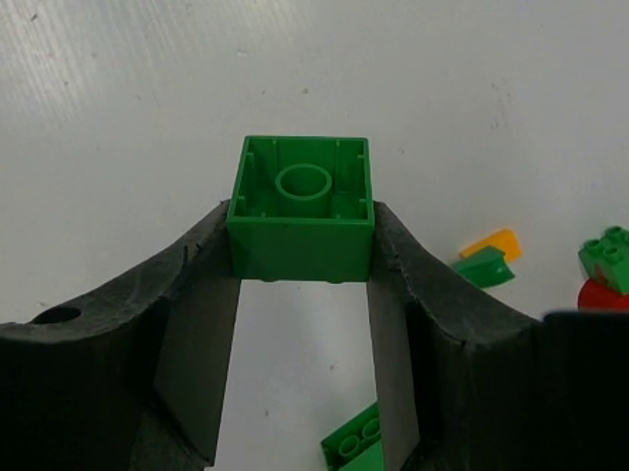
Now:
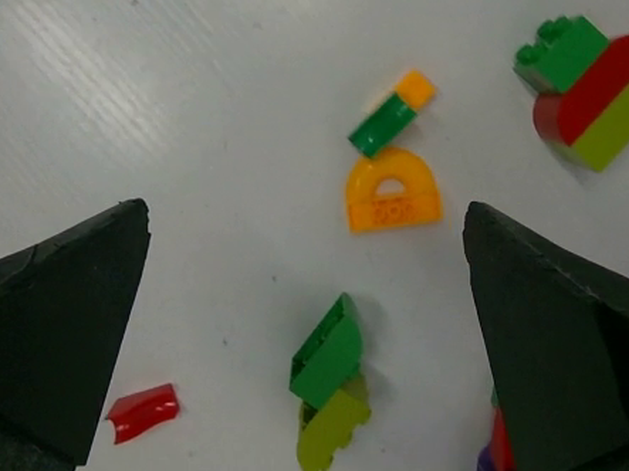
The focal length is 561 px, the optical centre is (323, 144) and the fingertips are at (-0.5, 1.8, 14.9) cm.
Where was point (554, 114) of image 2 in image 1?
[608, 306]
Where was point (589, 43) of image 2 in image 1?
out of view
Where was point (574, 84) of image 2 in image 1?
out of view
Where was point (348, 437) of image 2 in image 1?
out of view
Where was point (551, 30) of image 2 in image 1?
out of view
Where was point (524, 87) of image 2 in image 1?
[580, 270]
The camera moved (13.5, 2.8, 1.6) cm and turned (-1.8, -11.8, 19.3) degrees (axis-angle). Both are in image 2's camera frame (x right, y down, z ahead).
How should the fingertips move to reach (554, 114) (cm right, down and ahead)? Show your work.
In image 1: (608, 306)
Lens distortion: small
With the camera's turn undone = (608, 306) rotated by (1.8, 11.8, -19.3) degrees = (811, 171)
Parallax in x = 811 - 554 = 257 px
Pixels from centre = 811 - 323 = 488 px
Depth = (focal length * move right - pixels from centre * move ahead) / parallax = (561 * 13.5 - 488 * 1.6) / 257 = (7573.5 - 780.8) / 257 = 6792.7 / 257 = 26.4 cm
Right of the camera = (x - centre x) * depth / focal length = (554 - 323) * 26.4 / 561 = 10.9 cm
Down from the camera = (y - centre y) * depth / focal length = (114 - 144) * 26.4 / 561 = -1.4 cm
From the fingertips = (right, down, depth) - fingertips = (10.9, -1.4, 26.4) - (-0.5, 1.8, 14.9) = (11.4, -3.2, 11.5) cm
Between the fingers? no
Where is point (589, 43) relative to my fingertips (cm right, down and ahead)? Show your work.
In image 1: out of view, so can't triangulate
Depth ≈ 25.1 cm
Right of the camera = (x - centre x) * depth / focal length = (589 - 323) * 25.1 / 561 = 11.9 cm
Down from the camera = (y - centre y) * depth / focal length = (43 - 144) * 25.1 / 561 = -4.5 cm
From the fingertips = (right, down, depth) - fingertips = (11.9, -4.5, 25.1) - (-0.5, 1.8, 14.9) = (12.4, -6.3, 10.2) cm
Between the fingers? no
